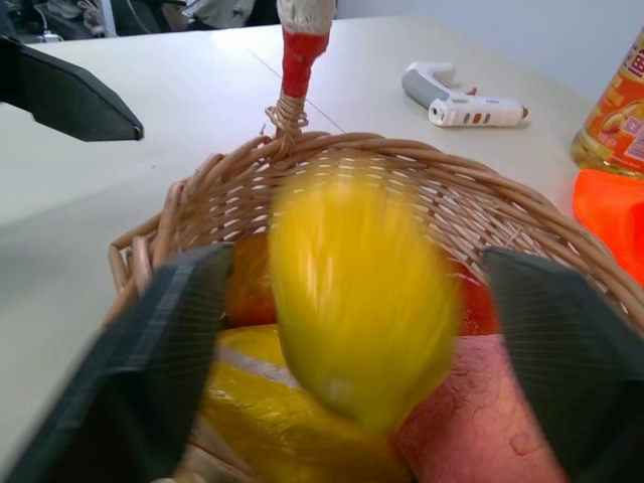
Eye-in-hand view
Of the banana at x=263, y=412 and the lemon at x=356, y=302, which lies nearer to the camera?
lemon

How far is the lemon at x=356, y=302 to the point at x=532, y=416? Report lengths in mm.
43

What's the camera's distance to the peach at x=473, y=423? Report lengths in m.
0.122

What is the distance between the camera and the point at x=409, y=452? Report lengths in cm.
13.4

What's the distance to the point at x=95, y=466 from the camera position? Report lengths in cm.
5.3

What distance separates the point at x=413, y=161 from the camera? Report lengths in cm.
22.0

